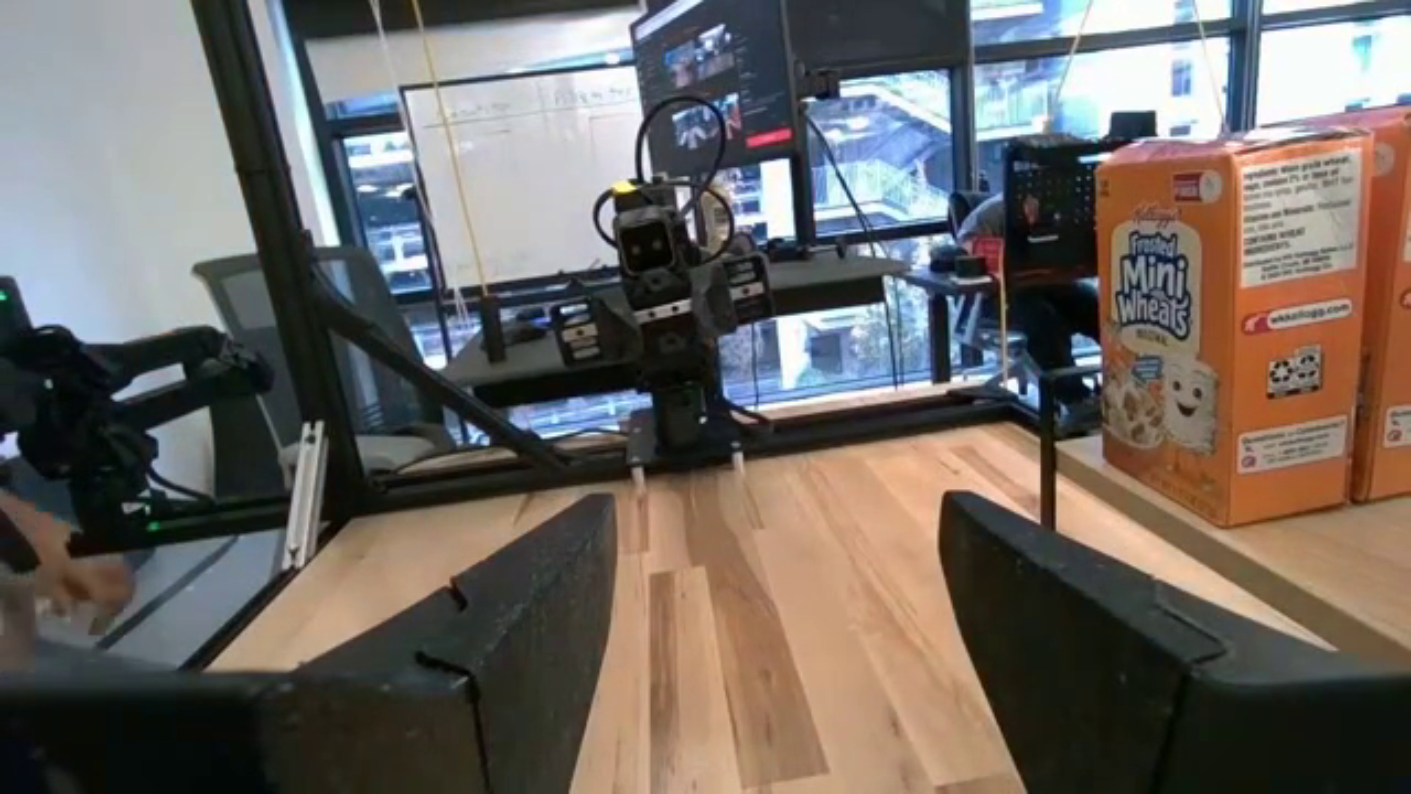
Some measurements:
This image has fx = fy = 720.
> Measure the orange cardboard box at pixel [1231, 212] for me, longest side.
12.1 cm
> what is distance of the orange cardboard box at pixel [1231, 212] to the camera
20.8 cm
